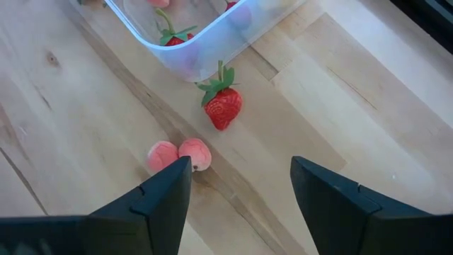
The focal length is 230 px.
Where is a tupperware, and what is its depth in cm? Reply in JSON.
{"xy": [225, 32], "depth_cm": 14.8}
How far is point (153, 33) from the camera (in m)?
0.214
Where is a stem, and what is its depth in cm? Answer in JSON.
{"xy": [159, 11], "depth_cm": 21.3}
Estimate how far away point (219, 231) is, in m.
0.186
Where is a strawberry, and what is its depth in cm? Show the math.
Position in the image: (222, 99)
Endpoints: (202, 101), (236, 91)
Apparent size = sqrt((236 - 202)^2 + (101 - 91)^2) = 35 px
True size: about 2.8 cm
Depth = focal length * true size / apparent size = 230 * 2.8 / 35 = 18.4 cm
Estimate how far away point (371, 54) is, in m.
0.208
